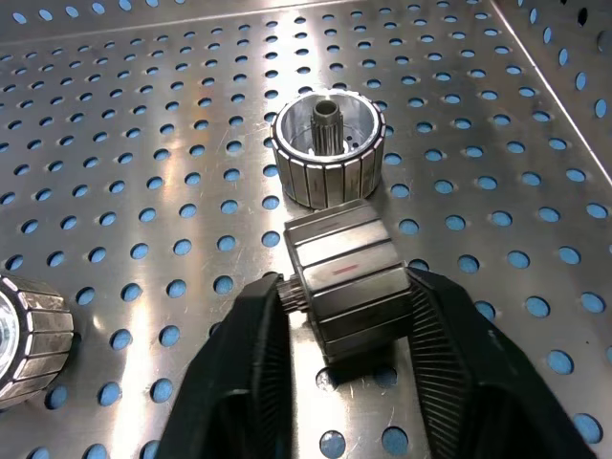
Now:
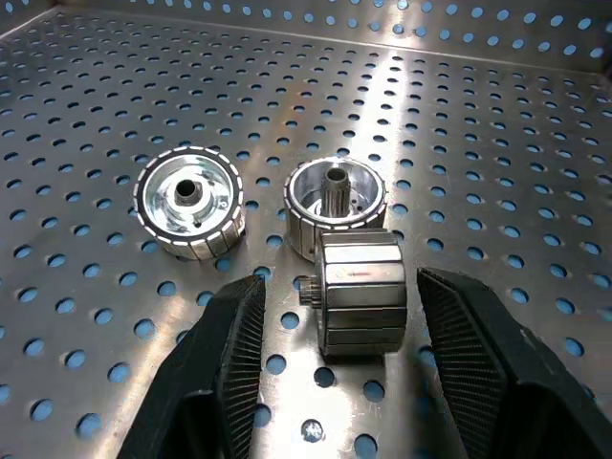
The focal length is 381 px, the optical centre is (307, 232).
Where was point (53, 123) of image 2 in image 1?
out of view
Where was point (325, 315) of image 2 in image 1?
on the gripper
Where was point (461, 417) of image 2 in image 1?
on the gripper
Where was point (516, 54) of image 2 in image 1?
out of view
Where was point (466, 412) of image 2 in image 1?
on the gripper
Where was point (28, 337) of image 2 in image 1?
out of view
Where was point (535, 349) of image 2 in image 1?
on the gripper
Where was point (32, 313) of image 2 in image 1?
out of view
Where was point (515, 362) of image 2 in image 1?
on the gripper
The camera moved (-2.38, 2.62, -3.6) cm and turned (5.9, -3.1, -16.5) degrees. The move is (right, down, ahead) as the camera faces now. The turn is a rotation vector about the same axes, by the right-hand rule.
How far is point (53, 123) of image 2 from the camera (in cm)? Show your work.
Same point in image 1: out of view, so can't triangulate
Depth by eye ≈ 19.2 cm
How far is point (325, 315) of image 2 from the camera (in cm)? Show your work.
Same point in image 1: it moves with the camera, so can't triangulate
Depth by eye ≈ 10.0 cm
